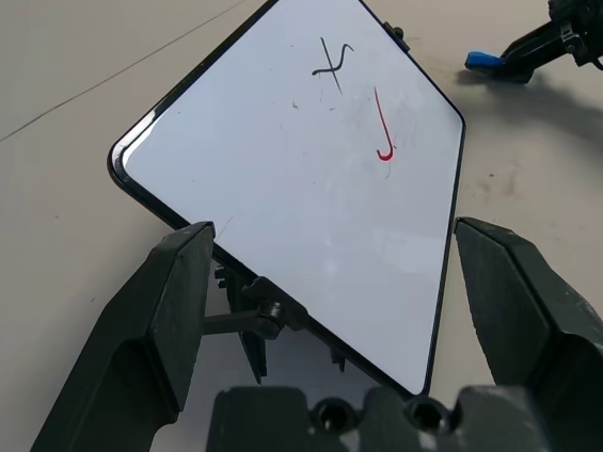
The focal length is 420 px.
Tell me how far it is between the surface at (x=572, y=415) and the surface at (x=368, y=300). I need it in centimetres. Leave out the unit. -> 15.1
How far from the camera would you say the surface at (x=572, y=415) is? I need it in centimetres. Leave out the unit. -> 7.5
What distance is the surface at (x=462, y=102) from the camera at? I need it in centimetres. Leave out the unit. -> 42.4
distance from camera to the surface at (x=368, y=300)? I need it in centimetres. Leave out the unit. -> 22.5
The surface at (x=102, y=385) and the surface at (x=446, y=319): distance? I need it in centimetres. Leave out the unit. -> 22.9
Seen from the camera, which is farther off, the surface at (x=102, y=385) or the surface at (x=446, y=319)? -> surface at (x=446, y=319)
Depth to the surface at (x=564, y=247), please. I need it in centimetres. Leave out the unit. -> 29.7
